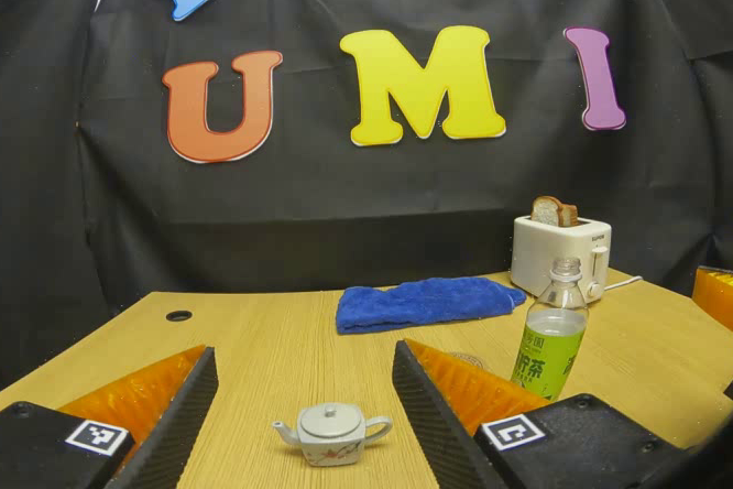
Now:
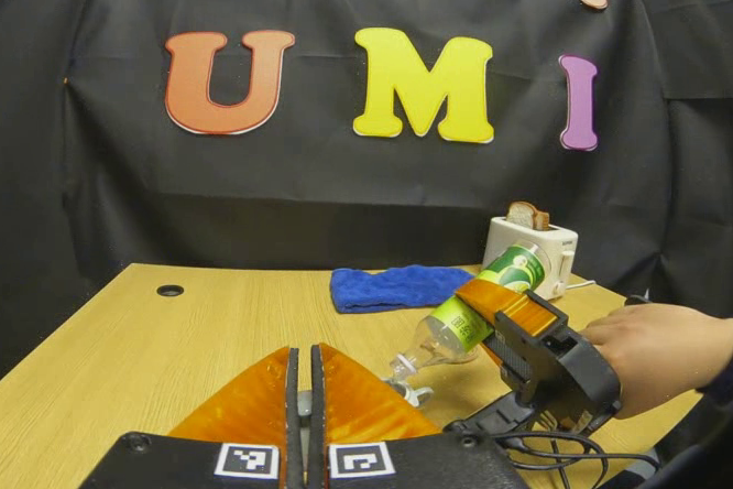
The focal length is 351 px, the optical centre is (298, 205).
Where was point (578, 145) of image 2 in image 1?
[603, 125]
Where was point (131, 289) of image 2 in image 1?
[142, 315]
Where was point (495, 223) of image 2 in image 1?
[519, 223]
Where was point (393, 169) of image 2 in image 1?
[400, 176]
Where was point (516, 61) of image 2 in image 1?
[518, 42]
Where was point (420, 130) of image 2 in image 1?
[423, 132]
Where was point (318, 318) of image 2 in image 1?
[317, 340]
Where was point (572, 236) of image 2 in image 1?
[605, 228]
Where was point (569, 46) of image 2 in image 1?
[573, 18]
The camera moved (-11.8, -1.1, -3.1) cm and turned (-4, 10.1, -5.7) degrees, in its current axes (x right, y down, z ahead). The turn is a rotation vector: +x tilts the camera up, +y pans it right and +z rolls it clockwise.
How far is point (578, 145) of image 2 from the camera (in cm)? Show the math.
Match in image 1: (603, 125)
Lens distortion: too large to triangulate
Depth ≈ 68.4 cm
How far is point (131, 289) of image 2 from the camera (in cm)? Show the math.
Match in image 1: (142, 315)
Lens distortion: too large to triangulate
Depth ≈ 61.9 cm
